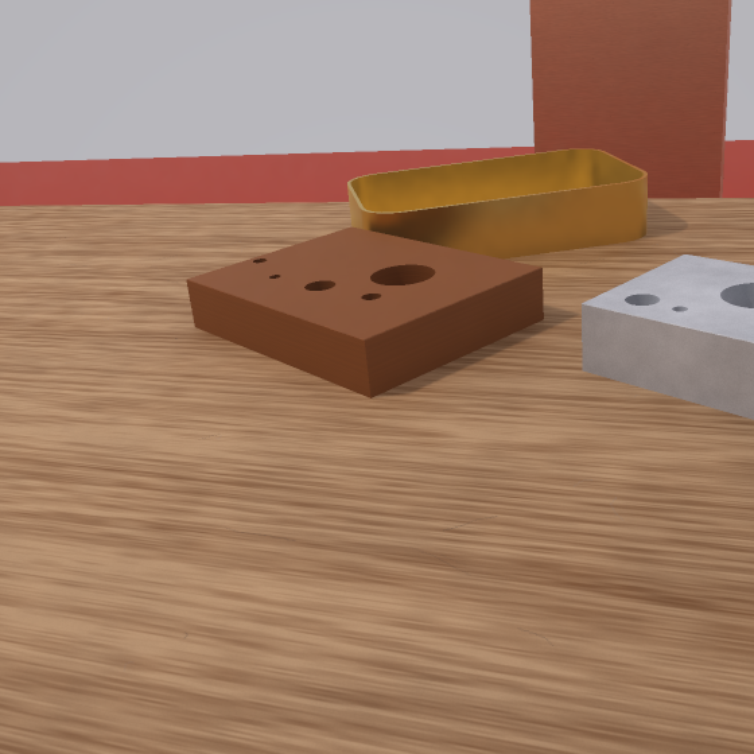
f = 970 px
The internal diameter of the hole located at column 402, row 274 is 4 centimeters.
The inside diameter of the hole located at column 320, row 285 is 2 centimeters.
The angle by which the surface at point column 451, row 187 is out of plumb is 0 degrees.
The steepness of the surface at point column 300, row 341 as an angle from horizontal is 90 degrees.
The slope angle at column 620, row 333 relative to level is 90 degrees.
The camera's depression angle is 24 degrees.
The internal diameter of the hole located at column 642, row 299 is 2 centimeters.
